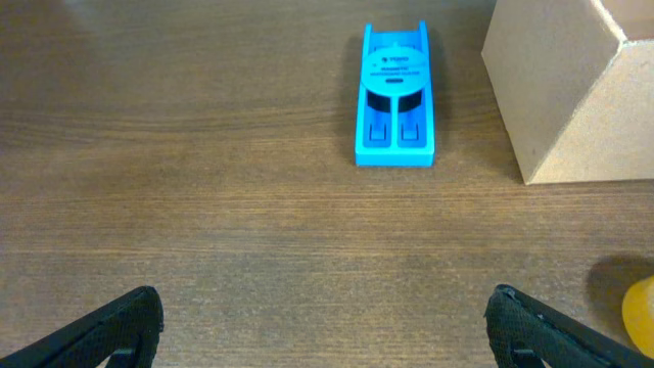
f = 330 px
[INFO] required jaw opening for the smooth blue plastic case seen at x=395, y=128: 5 cm
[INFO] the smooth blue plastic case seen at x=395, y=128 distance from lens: 23 cm
